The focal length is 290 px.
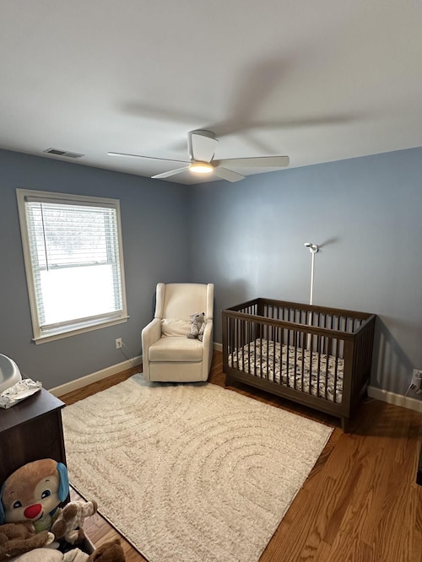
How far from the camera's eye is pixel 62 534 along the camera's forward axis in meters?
1.18

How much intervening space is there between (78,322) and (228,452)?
2.08 m

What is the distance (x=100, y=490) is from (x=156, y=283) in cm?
238

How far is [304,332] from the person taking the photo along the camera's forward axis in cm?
247

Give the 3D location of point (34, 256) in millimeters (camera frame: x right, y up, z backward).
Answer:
(-1646, 222, -2814)

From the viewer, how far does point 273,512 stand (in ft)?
5.20

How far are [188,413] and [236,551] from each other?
1193 mm

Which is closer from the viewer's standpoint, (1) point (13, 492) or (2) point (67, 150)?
(1) point (13, 492)

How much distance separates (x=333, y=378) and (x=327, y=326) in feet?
2.34

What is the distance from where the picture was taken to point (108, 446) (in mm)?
2171

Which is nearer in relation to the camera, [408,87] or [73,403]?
[408,87]

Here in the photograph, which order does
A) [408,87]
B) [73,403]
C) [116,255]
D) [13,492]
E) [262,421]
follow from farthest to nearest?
[116,255] → [73,403] → [262,421] → [408,87] → [13,492]

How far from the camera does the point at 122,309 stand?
3517 millimetres

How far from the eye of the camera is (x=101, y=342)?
3.31m

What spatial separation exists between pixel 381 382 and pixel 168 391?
6.89ft

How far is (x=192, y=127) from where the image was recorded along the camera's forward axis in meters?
2.01

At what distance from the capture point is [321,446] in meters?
2.06

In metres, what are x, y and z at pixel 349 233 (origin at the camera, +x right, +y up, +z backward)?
(1.38, 0.47, -2.74)

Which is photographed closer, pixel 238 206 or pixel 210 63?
pixel 210 63

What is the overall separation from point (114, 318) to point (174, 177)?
6.02 ft

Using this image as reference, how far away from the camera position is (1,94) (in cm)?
161

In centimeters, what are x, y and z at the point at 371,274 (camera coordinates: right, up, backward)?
(154, 6, -263)

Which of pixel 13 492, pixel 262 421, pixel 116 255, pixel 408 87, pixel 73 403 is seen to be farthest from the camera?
pixel 116 255
